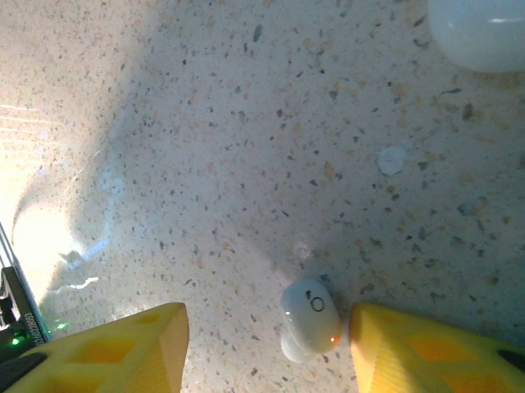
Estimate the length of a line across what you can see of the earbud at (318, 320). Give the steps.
Physical size ~ 1.6 cm
Edges: (285, 320), (340, 320)
Size in the image = 340 - 285 = 55 px
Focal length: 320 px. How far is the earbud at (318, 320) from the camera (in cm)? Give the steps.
Depth = focal length * physical size / size in the image = 320 * 1.6 / 55 = 9.3 cm
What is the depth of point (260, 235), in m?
0.116
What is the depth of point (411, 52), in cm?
7.9
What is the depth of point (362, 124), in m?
0.089
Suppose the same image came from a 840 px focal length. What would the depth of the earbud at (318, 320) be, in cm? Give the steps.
Depth = focal length * physical size / size in the image = 840 * 1.6 / 55 = 24.4 cm
